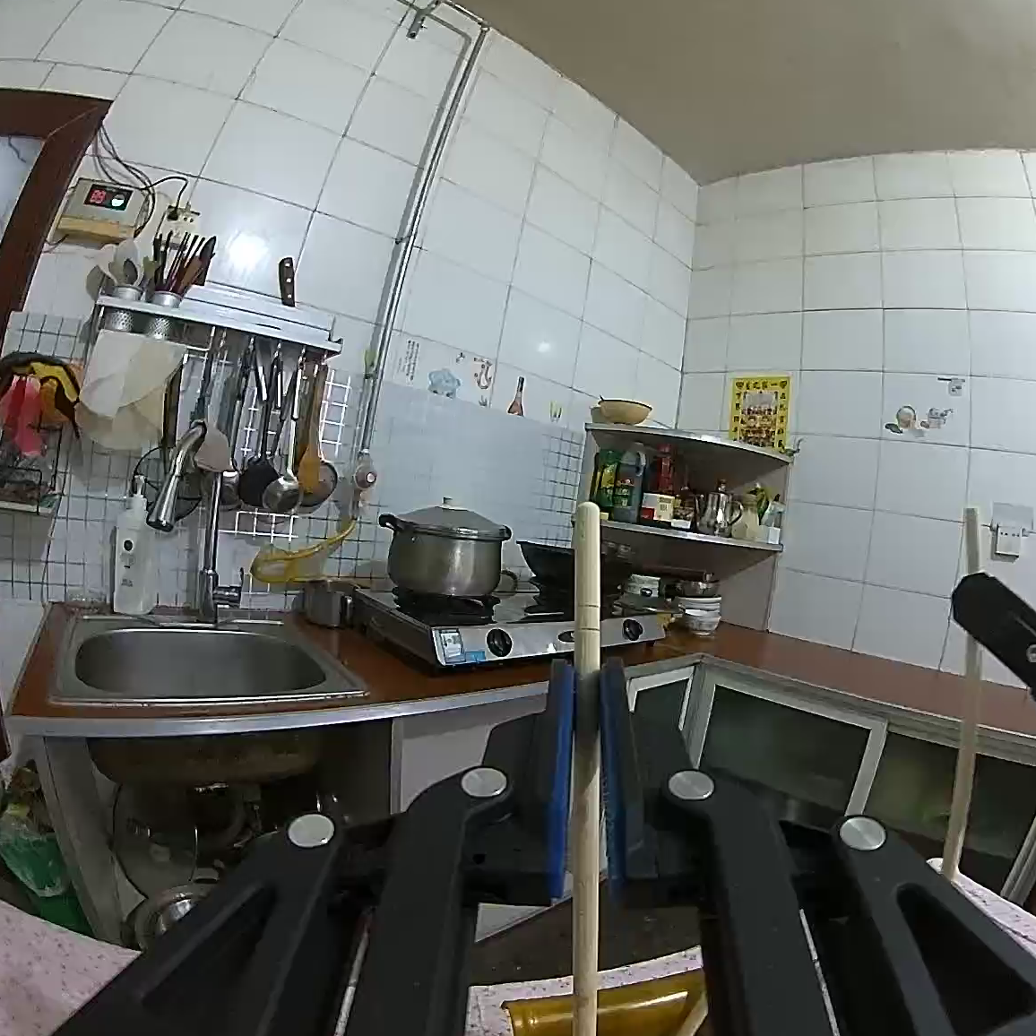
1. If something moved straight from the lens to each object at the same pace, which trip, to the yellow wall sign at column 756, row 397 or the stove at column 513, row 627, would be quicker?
the stove
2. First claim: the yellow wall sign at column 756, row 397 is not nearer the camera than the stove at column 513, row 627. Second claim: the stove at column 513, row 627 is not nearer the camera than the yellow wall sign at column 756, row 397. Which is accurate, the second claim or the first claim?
the first claim
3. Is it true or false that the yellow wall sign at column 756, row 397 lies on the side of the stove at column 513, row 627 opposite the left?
true
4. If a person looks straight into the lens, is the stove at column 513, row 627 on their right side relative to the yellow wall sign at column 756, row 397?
yes
